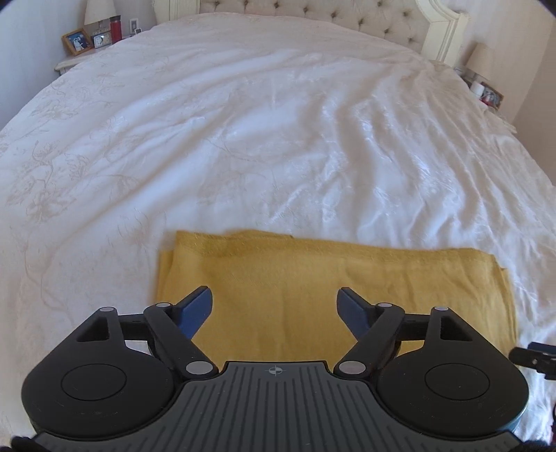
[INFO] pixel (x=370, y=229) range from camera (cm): 29
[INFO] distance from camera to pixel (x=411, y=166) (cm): 38
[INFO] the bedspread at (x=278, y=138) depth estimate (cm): 36
